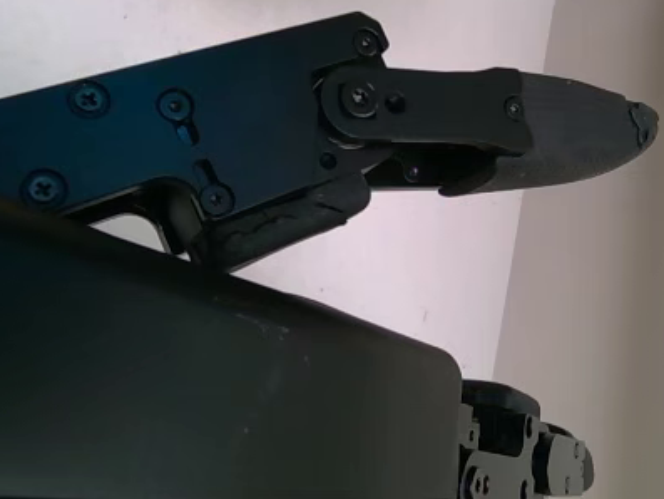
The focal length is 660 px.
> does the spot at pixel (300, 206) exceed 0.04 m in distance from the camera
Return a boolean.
true
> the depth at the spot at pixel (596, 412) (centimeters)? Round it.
Its depth is about 60 cm.
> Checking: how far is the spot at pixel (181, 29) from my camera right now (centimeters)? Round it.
Approximately 27 cm.
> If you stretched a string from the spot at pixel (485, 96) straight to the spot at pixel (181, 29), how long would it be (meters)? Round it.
roughly 0.20 m
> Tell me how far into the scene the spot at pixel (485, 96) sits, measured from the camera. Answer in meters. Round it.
Approximately 0.10 m.
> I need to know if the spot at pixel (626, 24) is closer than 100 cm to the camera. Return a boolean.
true
